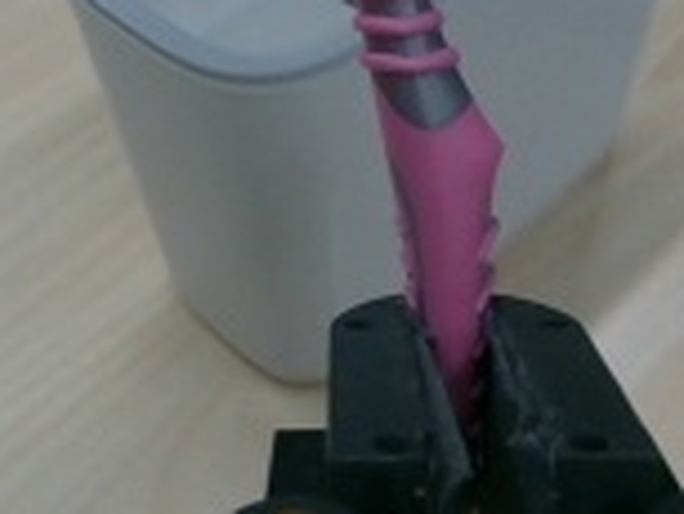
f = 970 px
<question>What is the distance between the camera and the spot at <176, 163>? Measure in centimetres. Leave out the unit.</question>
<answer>20.6</answer>
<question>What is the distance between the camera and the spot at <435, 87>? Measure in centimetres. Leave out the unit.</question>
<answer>8.9</answer>
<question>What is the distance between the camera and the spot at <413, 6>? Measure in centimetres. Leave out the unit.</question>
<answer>8.9</answer>
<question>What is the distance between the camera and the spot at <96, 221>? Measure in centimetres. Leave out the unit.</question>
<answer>29.9</answer>
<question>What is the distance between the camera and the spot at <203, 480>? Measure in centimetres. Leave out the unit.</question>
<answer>24.3</answer>
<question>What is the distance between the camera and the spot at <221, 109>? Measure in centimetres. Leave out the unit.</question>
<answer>17.6</answer>
